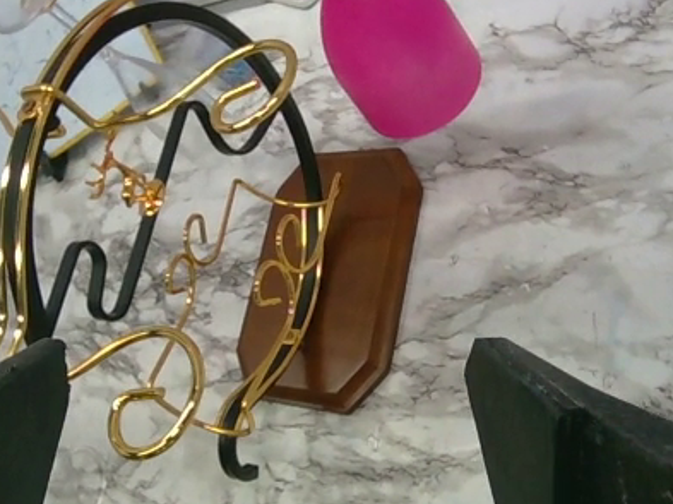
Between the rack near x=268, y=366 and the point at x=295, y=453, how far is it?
Roughly 8 centimeters in a straight line.
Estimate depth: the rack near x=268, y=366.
Its depth is about 48 centimeters.
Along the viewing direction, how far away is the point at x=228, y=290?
The camera is 60 centimeters from the point at x=228, y=290.
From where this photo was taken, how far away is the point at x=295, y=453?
Around 50 centimeters.
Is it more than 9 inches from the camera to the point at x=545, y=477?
No
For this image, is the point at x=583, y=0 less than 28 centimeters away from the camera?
No
